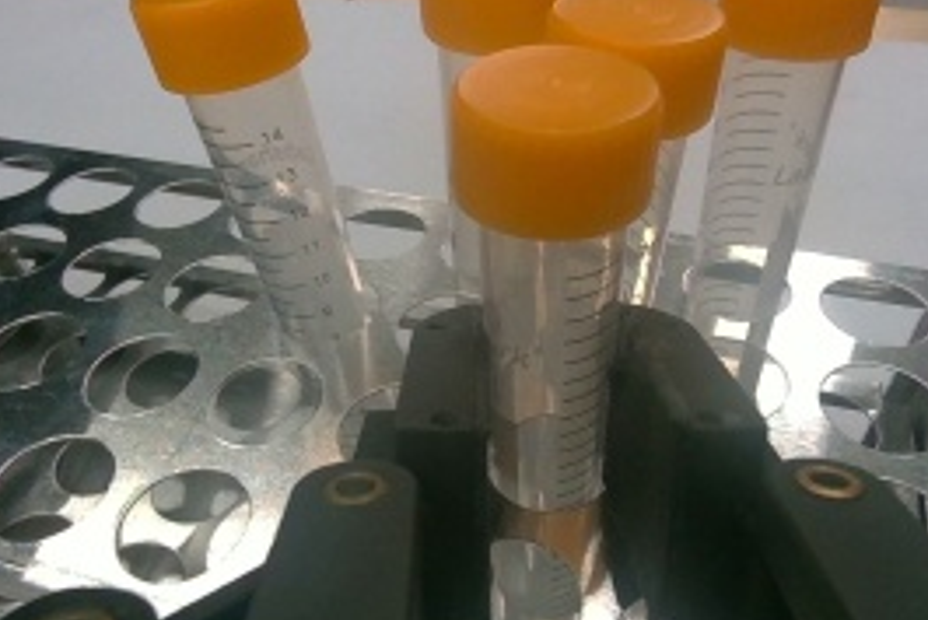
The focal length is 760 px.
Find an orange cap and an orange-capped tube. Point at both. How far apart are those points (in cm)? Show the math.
Orange cap: at (218, 19), depth ≈ 9.2 cm
Orange-capped tube: at (656, 22), depth ≈ 8.3 cm
Gap across the image ≈ 5.1 cm
Depth gap = 9.2 - 8.3 = 0.9 cm
Distance = √(gap across the image² + depth gap²) = √(5.1² + 0.9²) = 5.2 cm
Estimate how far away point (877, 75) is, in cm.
35.2
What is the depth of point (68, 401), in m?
0.123
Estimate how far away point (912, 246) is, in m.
0.262
